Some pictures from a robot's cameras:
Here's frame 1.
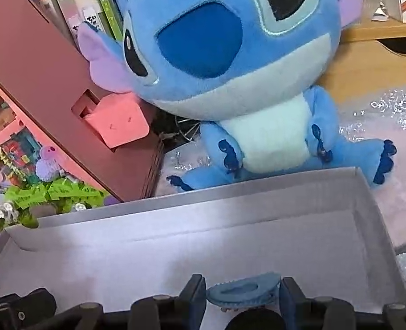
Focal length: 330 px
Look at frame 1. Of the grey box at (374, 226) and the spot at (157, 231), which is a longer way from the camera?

the spot at (157, 231)

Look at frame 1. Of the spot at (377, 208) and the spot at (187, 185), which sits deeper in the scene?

the spot at (187, 185)

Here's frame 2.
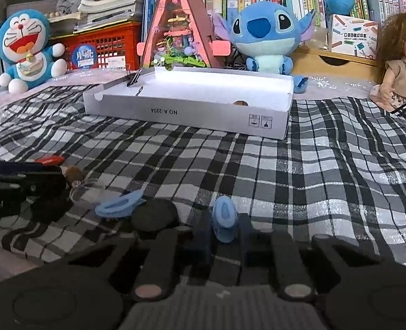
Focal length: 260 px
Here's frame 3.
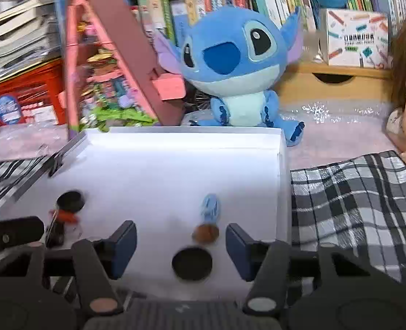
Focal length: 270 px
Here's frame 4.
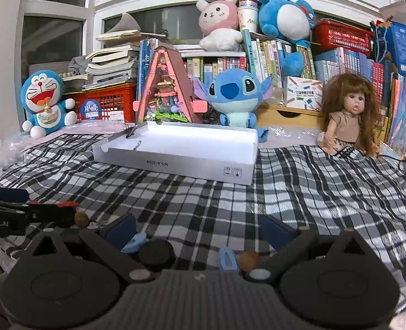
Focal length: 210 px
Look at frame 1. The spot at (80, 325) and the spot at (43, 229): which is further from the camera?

the spot at (43, 229)

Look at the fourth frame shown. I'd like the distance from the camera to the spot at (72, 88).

about 63.4 cm

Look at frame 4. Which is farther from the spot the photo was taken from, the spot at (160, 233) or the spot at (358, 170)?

the spot at (358, 170)

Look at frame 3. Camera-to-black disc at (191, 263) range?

about 21.1 cm

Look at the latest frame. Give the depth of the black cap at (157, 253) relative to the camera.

about 16.6 cm

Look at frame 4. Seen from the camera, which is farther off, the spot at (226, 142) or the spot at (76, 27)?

the spot at (76, 27)

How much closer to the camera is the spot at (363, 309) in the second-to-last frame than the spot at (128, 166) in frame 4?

29.3 cm

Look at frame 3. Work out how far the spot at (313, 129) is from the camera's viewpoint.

about 38.4 cm

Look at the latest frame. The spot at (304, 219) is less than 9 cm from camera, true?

no

